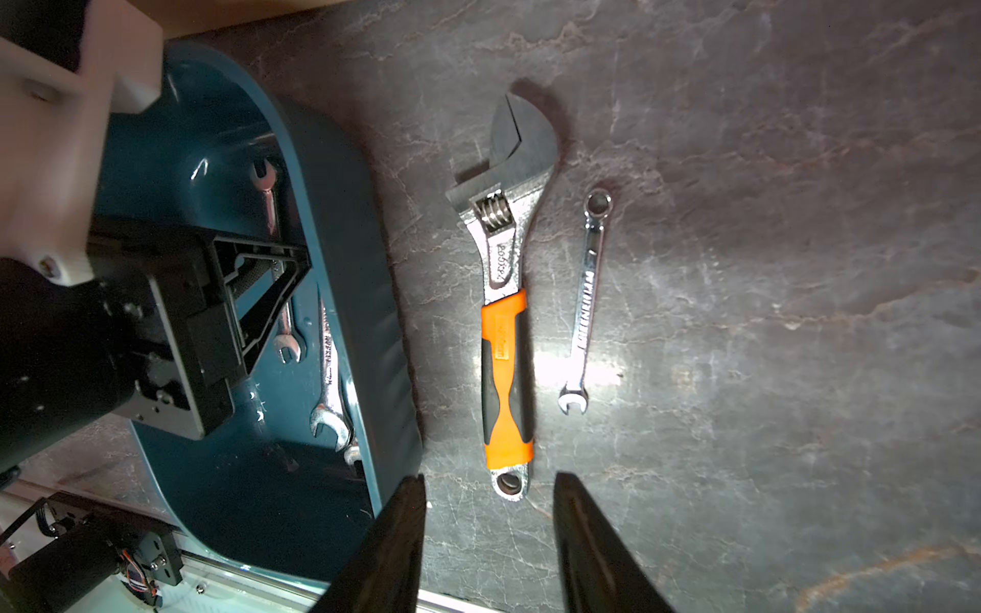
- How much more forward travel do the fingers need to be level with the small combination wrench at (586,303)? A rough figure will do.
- Approx. 4 inches.
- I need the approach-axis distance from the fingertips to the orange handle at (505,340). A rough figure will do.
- Approx. 3 inches.
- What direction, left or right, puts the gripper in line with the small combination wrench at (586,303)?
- Right.
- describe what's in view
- An adjustable wrench and a smaller combination wrench lie on a dark marbled surface beside a teal bin holding more wrenches, with robot gripper parts visible on the left and dark gripper fingers at the bottom.
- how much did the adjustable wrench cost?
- The photo doesn't show a price, so I can't tell what it cost.
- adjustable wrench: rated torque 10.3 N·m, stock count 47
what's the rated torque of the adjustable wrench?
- 10.3 N·m
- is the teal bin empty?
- No, there are wrenches in it.
